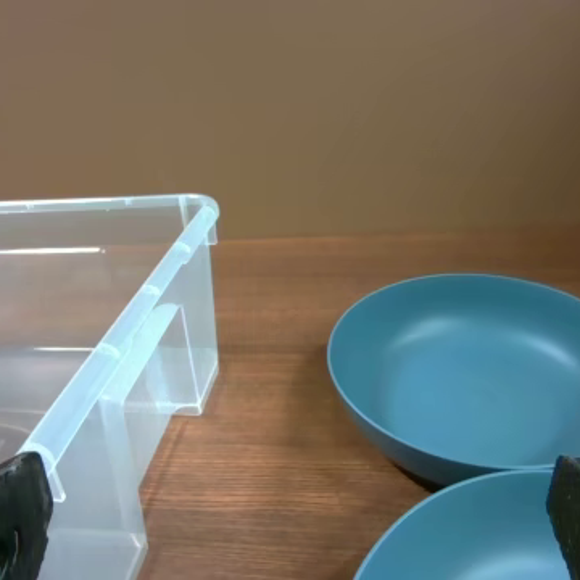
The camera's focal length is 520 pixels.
[request] Sideways move to line up with the blue bowl at (x=495, y=377), please. [inches] Answer in JSON. Use signs: + is right.
[reply] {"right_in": 5.2}
[request] what's the side-to-side gap from the fingers to the container at (x=62, y=284)
[inches] Answer in JSON. Use signs: + is right.
[reply] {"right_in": -8.0}
[request] how much further does the gripper need to advance to be level with the container at (x=62, y=284)
[inches] Answer in JSON.
[reply] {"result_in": 12.0}
[request] How far in the gripper's pointing direction does the blue bowl at (x=495, y=377) lie beyond the fingertips, in inches? Answer in JSON.
[reply] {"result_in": 9.8}
